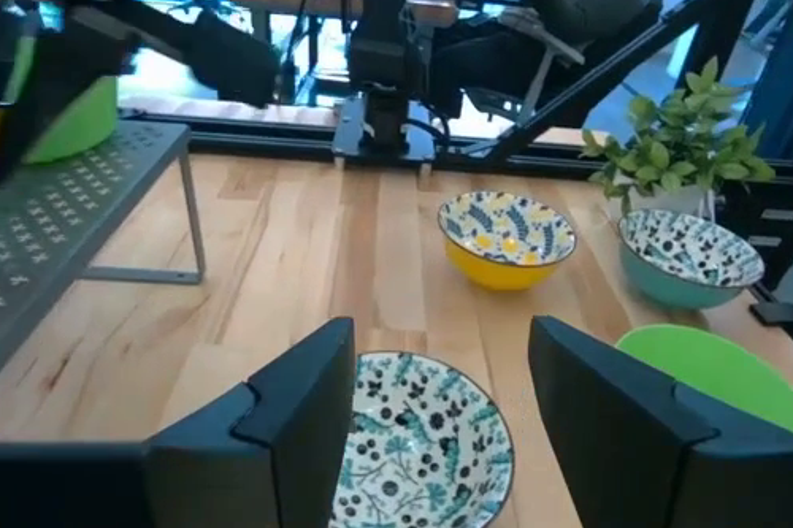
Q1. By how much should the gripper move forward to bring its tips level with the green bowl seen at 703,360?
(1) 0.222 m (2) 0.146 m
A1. (1)

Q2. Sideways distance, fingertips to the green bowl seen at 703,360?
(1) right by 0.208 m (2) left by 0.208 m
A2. (1)

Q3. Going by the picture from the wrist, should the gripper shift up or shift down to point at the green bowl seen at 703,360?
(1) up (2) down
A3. (2)

